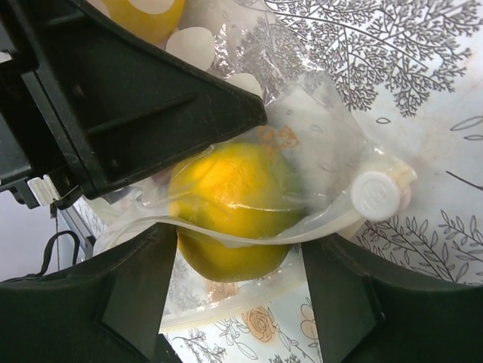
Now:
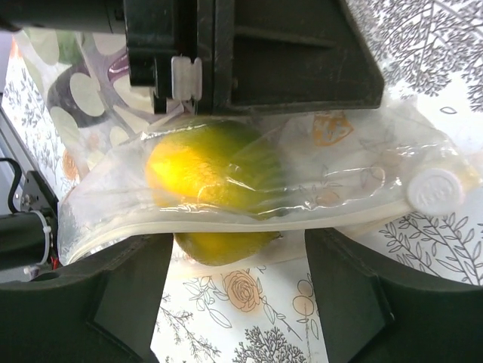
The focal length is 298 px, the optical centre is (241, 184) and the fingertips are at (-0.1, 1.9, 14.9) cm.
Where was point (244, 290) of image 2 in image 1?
[260, 320]
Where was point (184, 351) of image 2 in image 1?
out of view
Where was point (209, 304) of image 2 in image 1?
[236, 338]
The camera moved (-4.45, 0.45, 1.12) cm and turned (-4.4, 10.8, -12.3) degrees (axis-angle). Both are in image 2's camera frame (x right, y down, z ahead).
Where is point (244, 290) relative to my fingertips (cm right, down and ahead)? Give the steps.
Same point in image 1: (260, 320)
Lens distortion: small
Corrected for the turn = (260, 320) rotated by (4.4, -10.8, 12.3) degrees = (178, 290)
Parallax in x = 178 − 244 = -66 px
Pixels from centre = 178 − 241 = -63 px
Depth = (focal length × move right − pixels from centre × move ahead) / parallax = (298 × (-4.45) − (-63) × 1.12) / (-66) = (-1326.1 − (-70.56)) / (-66) = -1255.54 / (-66) = 19.0 cm
Right of the camera = (x − centre x) × depth / focal length = (244 − 241) × 19.0 / 298 = 0.2 cm
Down from the camera = (y − centre y) × depth / focal length = (290 − 184) × 19.0 / 298 = 6.8 cm
From the fingertips = (right, down, depth) − fingertips = (0.2, 6.8, 19.0) − (-0.1, 1.9, 14.9) = (0.3, 4.9, 4.1) cm
Would closing now pinch that exact spot? no
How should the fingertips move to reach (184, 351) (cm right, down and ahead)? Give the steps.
Same point in image 1: out of view, so can't triangulate
Depth by eye ≈ 22.4 cm
Right of the camera ≈ -4.4 cm
Down from the camera ≈ 12.7 cm
From the fingertips = (right, down, depth) − fingertips = (-4.4, 12.7, 22.4) − (-0.1, 1.9, 14.9) = (-4.3, 10.8, 7.5) cm
Would closing now pinch that exact spot? no
